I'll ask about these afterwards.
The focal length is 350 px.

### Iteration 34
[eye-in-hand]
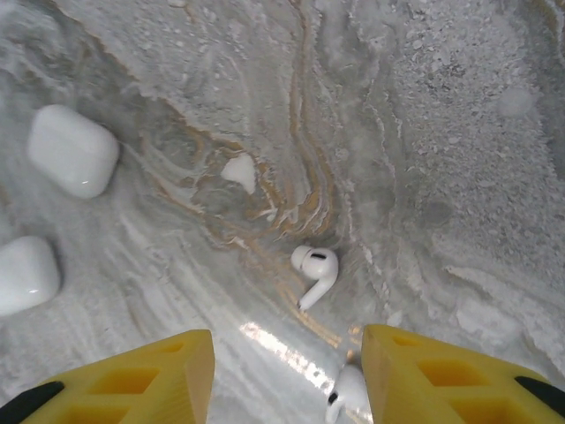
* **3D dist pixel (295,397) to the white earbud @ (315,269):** 7.2 centimeters
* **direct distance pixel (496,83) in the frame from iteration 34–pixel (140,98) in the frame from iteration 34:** 18.4 centimeters

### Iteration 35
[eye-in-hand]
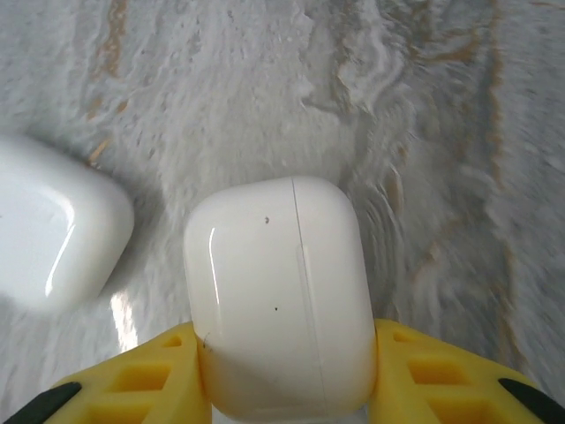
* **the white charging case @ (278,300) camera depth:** 7.4 centimeters

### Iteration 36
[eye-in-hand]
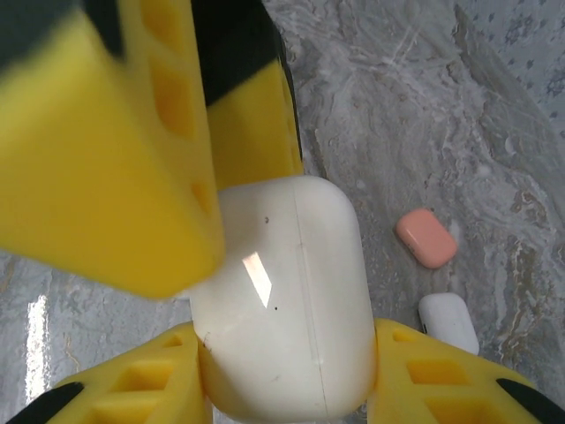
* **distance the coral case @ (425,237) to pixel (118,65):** 34.4 centimeters
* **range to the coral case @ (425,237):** 33.9 centimeters
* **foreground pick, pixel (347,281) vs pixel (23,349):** Pixel (347,281)

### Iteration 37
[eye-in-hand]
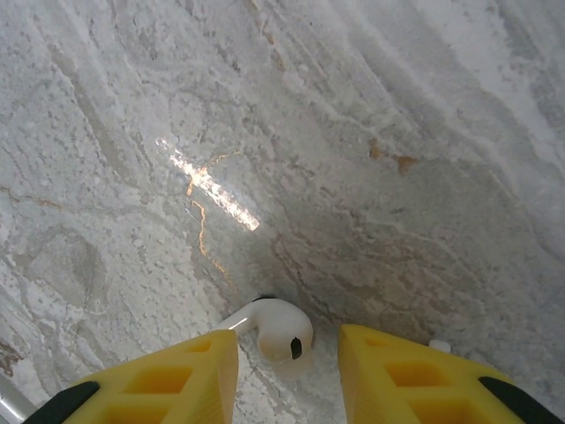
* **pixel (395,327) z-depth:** 9.1 centimeters
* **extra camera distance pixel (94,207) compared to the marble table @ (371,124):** 2.9 centimeters

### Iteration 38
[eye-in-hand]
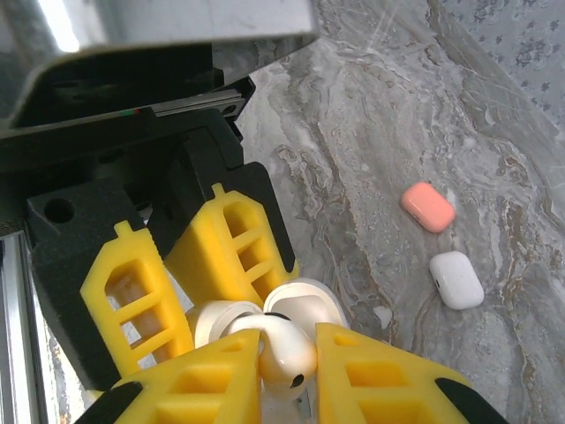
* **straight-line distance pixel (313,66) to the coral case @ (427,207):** 26.3 centimeters
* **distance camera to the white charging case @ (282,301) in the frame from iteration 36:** 7.7 centimeters
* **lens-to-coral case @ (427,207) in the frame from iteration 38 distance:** 39.0 centimeters
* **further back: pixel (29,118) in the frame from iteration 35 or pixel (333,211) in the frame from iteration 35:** Pixel (29,118) in the frame from iteration 35
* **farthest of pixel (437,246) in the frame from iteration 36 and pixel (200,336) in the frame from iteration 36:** Pixel (437,246) in the frame from iteration 36
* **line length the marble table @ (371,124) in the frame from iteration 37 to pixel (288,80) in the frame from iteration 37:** 2.3 centimeters
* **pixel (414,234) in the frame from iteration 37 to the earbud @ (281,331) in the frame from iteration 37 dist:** 4.3 centimeters
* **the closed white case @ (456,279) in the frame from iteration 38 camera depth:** 35.1 centimeters
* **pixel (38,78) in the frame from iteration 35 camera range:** 11.8 centimeters
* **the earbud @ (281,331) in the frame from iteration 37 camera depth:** 9.2 centimeters
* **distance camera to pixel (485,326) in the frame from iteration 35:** 11.3 centimeters
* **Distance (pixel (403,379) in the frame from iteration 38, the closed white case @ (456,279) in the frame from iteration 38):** 32.5 centimeters
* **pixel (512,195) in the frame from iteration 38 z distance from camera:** 44.4 centimeters
